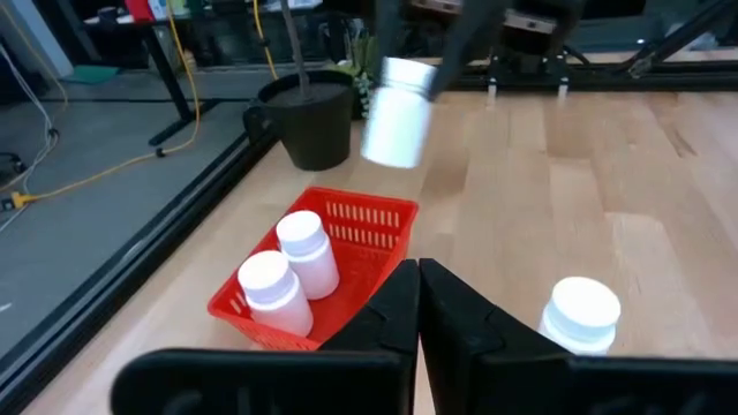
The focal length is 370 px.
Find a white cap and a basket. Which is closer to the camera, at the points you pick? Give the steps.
White cap: pixel (301, 234), depth ≈ 28.6 cm
Basket: pixel (367, 220), depth ≈ 34.8 cm
Compare the depths: 28.6 < 34.8
Closer: white cap
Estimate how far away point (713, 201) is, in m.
0.364
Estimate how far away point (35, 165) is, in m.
2.489
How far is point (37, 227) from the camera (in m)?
1.933
